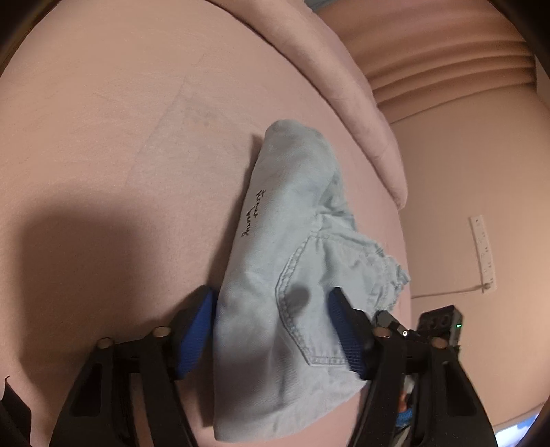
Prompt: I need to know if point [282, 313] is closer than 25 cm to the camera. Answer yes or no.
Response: yes

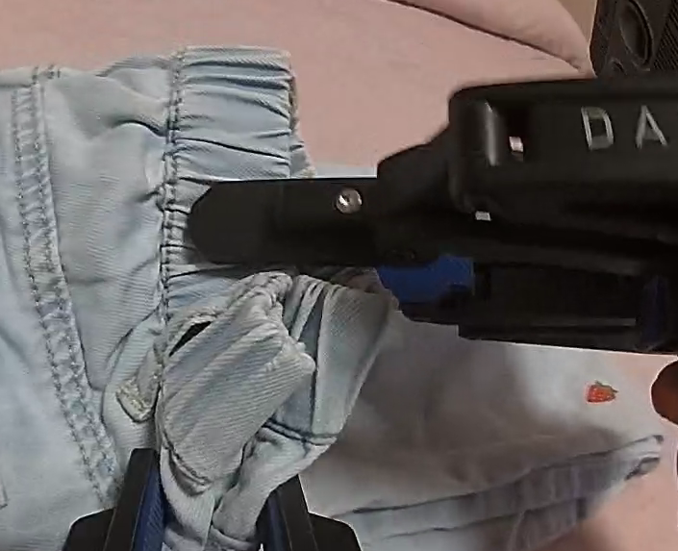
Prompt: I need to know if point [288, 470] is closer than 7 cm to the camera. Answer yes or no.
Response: no

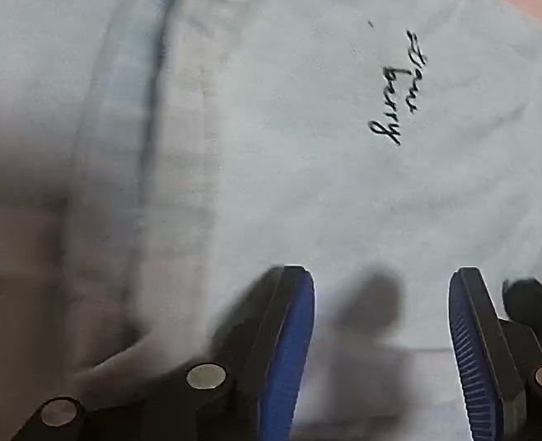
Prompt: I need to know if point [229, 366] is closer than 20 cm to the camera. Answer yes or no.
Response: yes

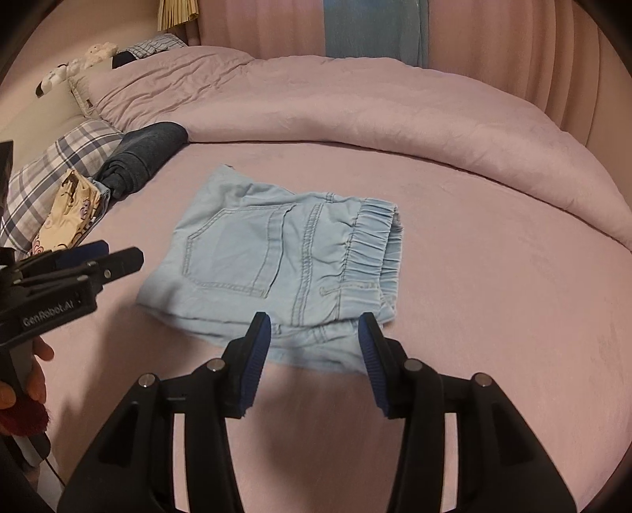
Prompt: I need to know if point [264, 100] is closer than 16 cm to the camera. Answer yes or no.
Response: no

